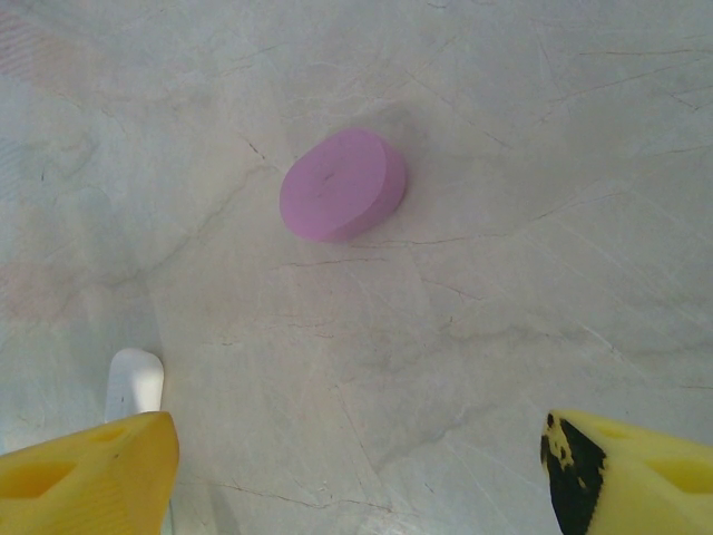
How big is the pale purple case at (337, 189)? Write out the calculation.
Actual size: about 5.9 cm
Opposite edges: (287, 224), (396, 151)
Size in pixels = sqrt((396 - 287)^2 + (224 - 151)^2) = 131 px
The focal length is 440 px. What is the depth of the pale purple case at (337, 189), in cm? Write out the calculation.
Depth = focal length * actual size / size in pixels = 440 * 5.9 / 131 = 19.8 cm
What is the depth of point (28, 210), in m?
0.43
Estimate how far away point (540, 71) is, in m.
0.17
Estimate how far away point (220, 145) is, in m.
0.27
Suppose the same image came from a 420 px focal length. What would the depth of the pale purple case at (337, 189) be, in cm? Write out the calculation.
Depth = focal length * actual size / size in pixels = 420 * 5.9 / 131 = 18.9 cm
